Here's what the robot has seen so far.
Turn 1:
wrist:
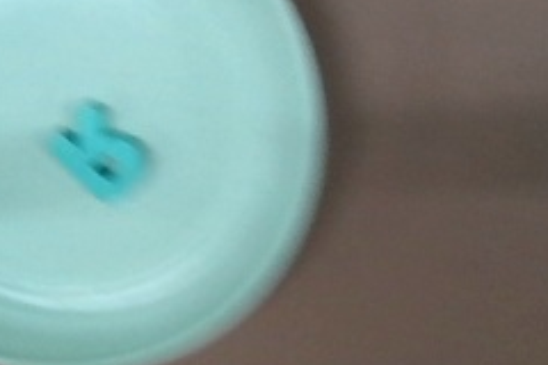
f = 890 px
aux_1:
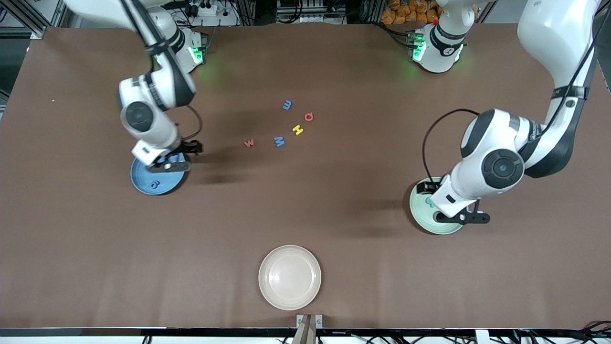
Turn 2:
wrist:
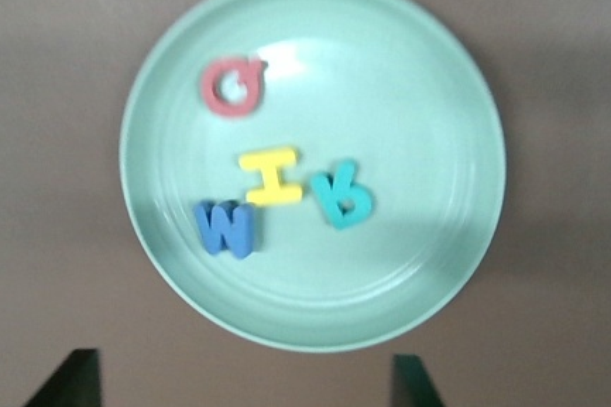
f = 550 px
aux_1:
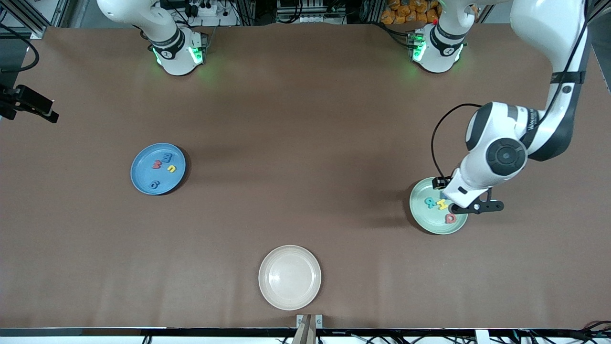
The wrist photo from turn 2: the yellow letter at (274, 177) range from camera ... 29.8 centimeters
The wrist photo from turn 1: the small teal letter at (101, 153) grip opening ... 3.3 centimeters
